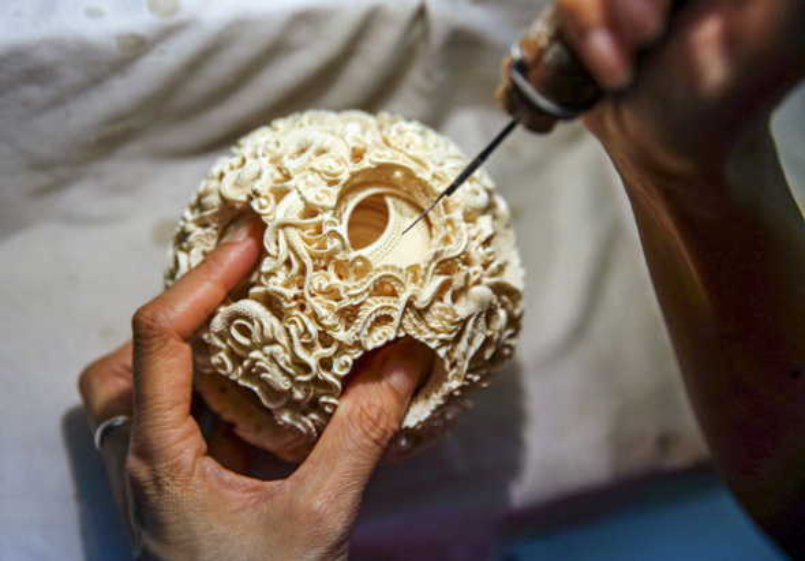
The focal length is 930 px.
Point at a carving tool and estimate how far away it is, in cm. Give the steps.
Position in the image: (467, 171)
Endpoints: (403, 235), (516, 120)
Apparent size = sqrt((516 - 403)**2 + (235 - 120)**2) = 161 px
Actual size ~ 4.7 cm
Distance = focal length * actual size / apparent size = 930 * 4.7 / 161 = 27.1 cm
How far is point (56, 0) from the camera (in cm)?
38.2
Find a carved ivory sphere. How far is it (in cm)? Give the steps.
Position in the image: (348, 275)
Endpoints: (198, 386), (485, 174)
Apparent size = sqrt((485 - 198)**2 + (386 - 174)**2) = 357 px
Actual size ~ 11.4 cm
Distance = focal length * actual size / apparent size = 930 * 11.4 / 357 = 29.7 cm
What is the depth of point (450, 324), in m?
0.290
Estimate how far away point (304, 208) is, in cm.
29.1
